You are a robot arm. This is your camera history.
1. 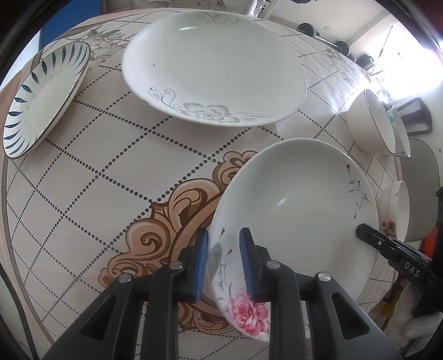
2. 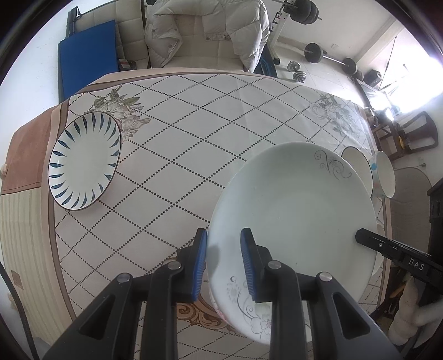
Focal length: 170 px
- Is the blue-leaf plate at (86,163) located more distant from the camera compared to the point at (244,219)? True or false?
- True
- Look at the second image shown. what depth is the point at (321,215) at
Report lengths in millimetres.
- Approximately 164 millimetres
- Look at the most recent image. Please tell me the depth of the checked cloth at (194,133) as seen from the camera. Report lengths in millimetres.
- Approximately 272 millimetres
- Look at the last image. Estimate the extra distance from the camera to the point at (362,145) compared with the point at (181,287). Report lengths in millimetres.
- Approximately 276 millimetres
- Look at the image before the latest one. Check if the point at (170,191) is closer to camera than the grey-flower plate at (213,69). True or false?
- True
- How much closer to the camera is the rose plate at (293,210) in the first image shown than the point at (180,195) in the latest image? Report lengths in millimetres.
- 92 millimetres
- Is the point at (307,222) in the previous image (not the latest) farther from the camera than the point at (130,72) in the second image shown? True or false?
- False
